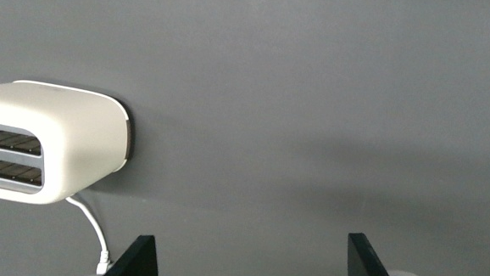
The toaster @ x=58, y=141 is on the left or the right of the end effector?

left

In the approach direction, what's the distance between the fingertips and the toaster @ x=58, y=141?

23.6 cm

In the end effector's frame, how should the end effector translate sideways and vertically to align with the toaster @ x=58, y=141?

25.2 cm left, 2.9 cm up

